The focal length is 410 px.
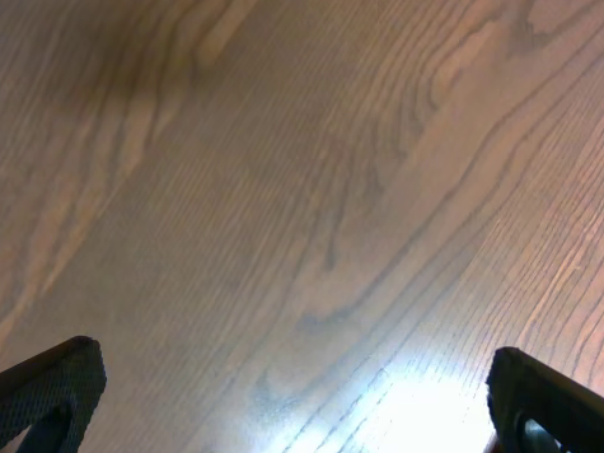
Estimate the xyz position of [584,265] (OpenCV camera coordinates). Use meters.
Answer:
(0.251, 0.034, 0.370)

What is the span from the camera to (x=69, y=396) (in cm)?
8.3

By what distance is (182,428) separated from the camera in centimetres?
33.0

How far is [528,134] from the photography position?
0.37 meters

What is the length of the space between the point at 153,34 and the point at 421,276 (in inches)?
11.91

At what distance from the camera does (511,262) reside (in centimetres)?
36.3

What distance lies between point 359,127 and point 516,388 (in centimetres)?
29.2

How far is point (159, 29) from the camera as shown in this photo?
1.105 ft

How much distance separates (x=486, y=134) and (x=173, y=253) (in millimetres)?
287

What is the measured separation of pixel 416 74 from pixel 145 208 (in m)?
0.26

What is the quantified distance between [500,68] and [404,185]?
13.8cm

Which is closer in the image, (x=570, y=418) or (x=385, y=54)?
(x=570, y=418)

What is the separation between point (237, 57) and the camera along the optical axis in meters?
0.34

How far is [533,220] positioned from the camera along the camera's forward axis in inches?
14.40

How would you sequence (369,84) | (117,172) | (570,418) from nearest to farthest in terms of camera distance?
(570,418)
(117,172)
(369,84)

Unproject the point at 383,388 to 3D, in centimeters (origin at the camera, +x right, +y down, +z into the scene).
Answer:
(6.8, 13.6, 34.8)

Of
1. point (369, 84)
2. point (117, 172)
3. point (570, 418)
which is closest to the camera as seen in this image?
point (570, 418)

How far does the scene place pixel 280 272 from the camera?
0.34 metres

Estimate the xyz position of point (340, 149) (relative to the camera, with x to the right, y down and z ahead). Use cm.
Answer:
(3.2, -6.5, 35.0)

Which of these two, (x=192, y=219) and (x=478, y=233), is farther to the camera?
(x=478, y=233)

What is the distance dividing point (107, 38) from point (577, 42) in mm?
412

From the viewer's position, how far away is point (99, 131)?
33.0cm

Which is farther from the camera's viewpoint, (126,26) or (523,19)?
(523,19)
